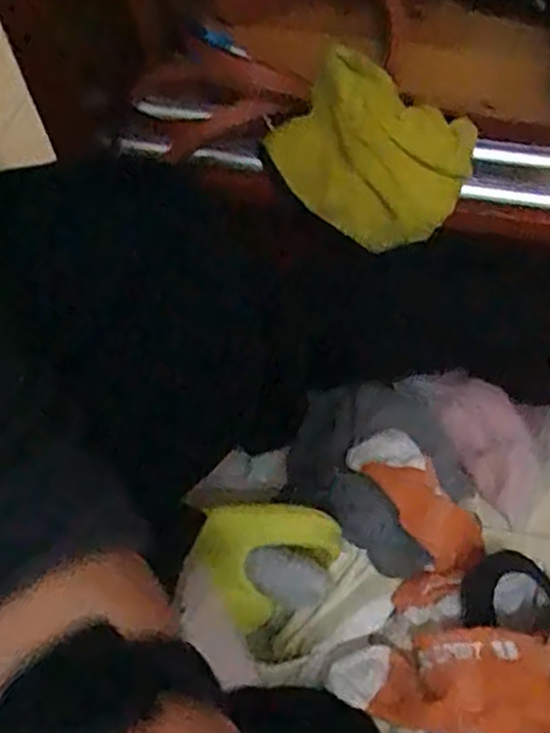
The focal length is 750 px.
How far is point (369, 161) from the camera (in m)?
0.509
